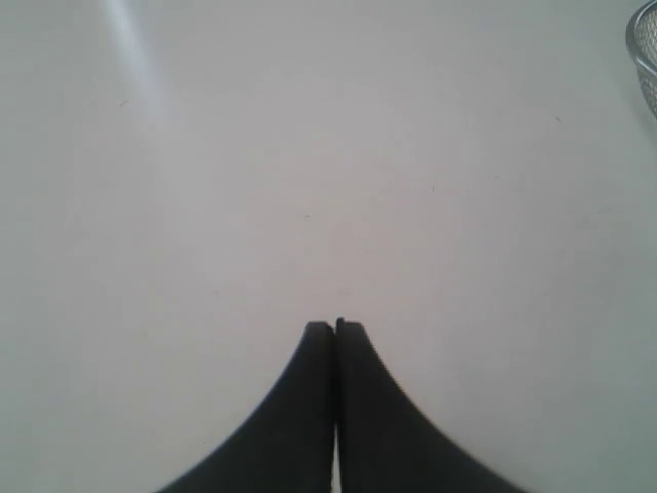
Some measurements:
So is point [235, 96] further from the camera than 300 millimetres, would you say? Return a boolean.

true

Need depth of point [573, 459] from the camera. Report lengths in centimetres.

approximately 20.3 centimetres

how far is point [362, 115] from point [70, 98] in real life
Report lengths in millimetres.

approximately 264 millimetres

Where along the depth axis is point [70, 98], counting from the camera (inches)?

approximately 17.9 inches

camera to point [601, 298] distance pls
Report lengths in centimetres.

approximately 25.7 centimetres

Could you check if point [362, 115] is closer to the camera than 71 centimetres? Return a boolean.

true

